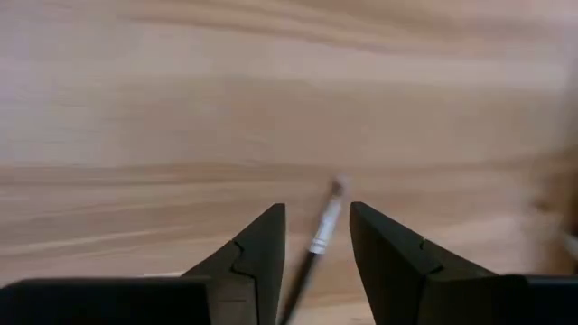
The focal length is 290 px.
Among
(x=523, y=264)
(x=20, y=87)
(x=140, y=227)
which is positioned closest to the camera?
(x=20, y=87)

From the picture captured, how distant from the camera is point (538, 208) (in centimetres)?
17.9

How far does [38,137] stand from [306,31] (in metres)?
0.113

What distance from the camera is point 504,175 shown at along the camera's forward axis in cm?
16.5

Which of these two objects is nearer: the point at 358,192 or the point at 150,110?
the point at 150,110

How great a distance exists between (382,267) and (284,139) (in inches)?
2.84

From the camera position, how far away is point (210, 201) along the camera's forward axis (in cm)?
13.4

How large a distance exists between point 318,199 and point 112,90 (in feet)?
0.326

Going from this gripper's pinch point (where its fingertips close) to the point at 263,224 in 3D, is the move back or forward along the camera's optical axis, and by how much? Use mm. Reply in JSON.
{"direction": "back", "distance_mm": 25}

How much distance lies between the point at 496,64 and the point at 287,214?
4.94 inches

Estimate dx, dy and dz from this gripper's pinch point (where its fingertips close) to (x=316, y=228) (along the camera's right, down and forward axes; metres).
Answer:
(0.001, 0.016, 0.041)

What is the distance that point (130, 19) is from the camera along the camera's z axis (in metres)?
0.105

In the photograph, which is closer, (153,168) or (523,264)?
(153,168)

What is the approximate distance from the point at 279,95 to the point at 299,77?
0.45 inches

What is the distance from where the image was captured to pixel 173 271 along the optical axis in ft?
0.463

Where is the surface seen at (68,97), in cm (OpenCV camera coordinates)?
(-8.5, -2.4, 10.9)

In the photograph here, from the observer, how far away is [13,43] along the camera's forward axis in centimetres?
10.0

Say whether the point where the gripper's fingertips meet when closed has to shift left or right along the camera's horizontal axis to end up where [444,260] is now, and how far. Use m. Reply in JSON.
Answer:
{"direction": "right", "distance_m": 0.022}

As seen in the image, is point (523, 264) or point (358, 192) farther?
point (523, 264)

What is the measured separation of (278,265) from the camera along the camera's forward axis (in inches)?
3.35

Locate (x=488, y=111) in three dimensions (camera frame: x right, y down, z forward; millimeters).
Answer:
(99, -26, 149)

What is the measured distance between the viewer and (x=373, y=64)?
129 millimetres

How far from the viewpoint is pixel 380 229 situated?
0.262ft

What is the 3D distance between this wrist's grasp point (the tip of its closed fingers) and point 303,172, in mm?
33

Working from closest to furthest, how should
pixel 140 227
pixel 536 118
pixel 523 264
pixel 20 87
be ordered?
pixel 20 87, pixel 140 227, pixel 536 118, pixel 523 264

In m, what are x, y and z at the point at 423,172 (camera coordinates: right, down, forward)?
(0.067, 0.006, 0.153)

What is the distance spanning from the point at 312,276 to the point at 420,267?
10.8 cm
